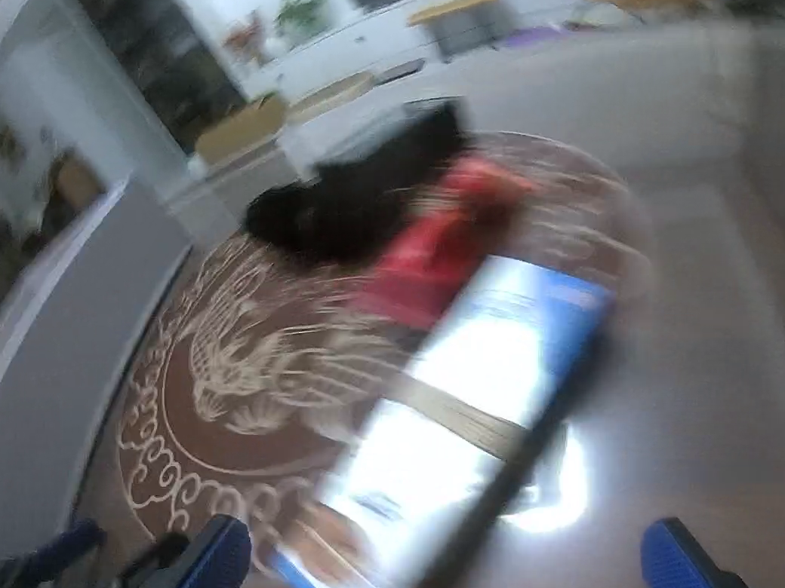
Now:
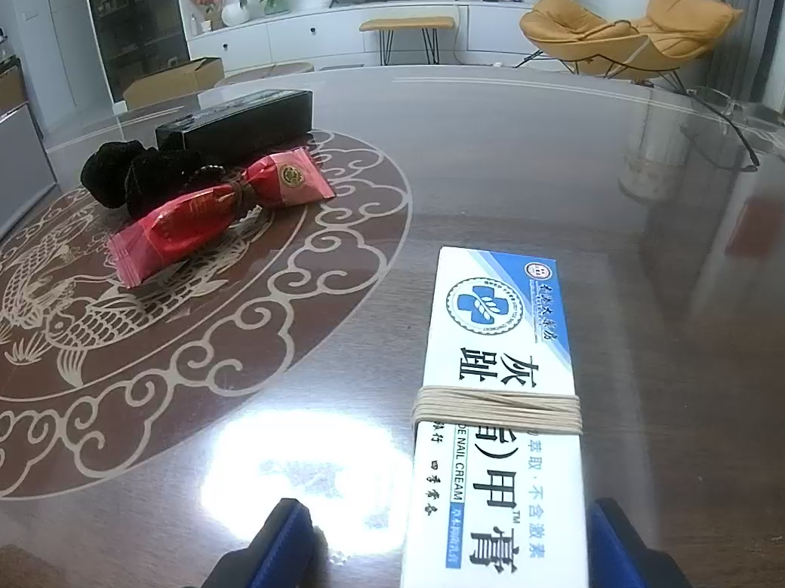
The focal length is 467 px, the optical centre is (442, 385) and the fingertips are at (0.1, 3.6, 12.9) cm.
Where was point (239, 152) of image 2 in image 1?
[412, 171]
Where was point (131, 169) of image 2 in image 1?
[310, 211]
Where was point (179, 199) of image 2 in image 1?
[423, 227]
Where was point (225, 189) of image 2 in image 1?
[457, 209]
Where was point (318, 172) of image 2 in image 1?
[514, 173]
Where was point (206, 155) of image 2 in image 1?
[380, 181]
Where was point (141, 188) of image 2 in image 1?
[322, 227]
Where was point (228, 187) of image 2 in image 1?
[453, 206]
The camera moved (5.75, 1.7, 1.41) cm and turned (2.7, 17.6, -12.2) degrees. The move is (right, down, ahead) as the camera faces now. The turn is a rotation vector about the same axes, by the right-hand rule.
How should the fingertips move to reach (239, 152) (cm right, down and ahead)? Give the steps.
Same point in image 1: (412, 171)
Lens distortion: too large to triangulate
Depth ≈ 26.1 cm
Right of the camera ≈ -13.5 cm
Down from the camera ≈ -15.5 cm
Offset = (right, down, depth) − fingertips = (-13.5, -15.5, 26.1) − (0.1, 3.6, 12.9) = (-13.6, -19.1, 13.2) cm
Is that point where the fingertips would close? no
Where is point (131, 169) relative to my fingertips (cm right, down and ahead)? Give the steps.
Same point in image 1: (310, 211)
Lens distortion: too large to triangulate
Depth ≈ 20.8 cm
Right of the camera ≈ -18.3 cm
Down from the camera ≈ -12.7 cm
Offset = (right, down, depth) − fingertips = (-18.3, -12.7, 20.8) − (0.1, 3.6, 12.9) = (-18.4, -16.3, 7.9) cm
Is that point where the fingertips would close? no
